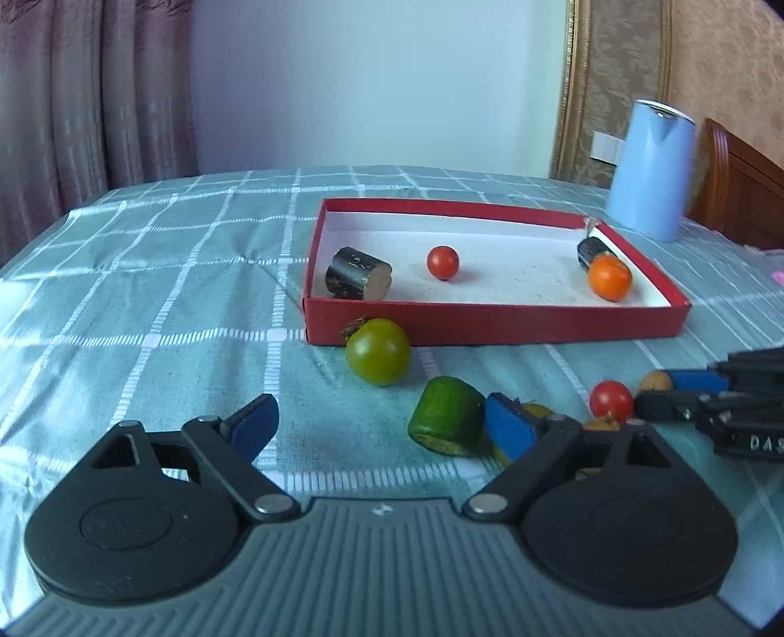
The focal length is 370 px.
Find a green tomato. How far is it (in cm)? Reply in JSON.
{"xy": [377, 350], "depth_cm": 18.0}
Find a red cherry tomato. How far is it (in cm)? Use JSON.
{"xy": [442, 259], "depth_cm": 28.0}
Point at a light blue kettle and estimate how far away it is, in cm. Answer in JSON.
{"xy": [649, 191], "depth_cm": 45.4}
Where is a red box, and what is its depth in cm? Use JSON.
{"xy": [537, 308], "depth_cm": 20.9}
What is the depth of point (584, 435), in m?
0.086
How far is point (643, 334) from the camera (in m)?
0.236
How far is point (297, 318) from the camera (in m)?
0.238
